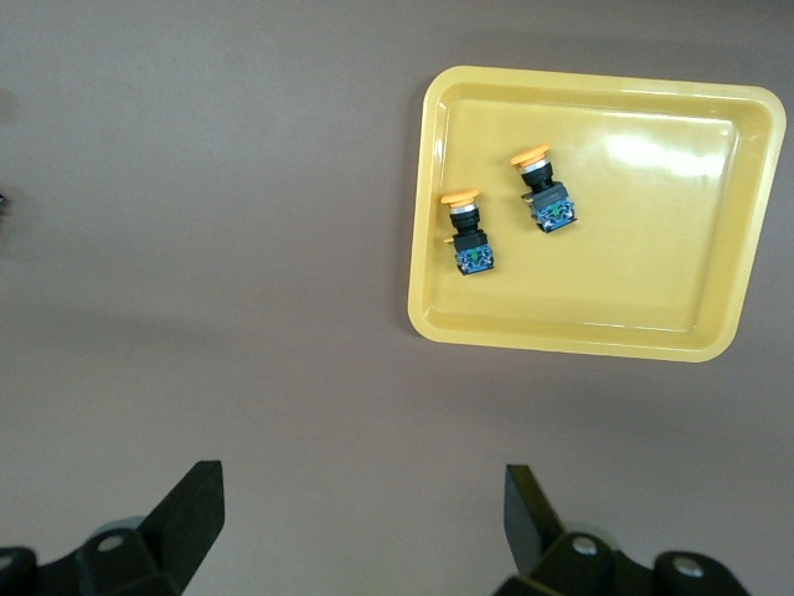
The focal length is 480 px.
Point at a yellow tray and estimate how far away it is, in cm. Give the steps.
Position in the image: (645, 286)
Edge pixels: (416, 200), (761, 227)
Apparent size = sqrt((761 - 416)^2 + (227 - 200)^2) = 346 px
Physical size ≈ 33.5 cm
Distance = focal length * physical size / apparent size = 480 * 33.5 / 346 = 46.5 cm
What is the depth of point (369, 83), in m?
0.467
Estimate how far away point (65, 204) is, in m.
0.505
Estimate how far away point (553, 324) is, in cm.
51.2
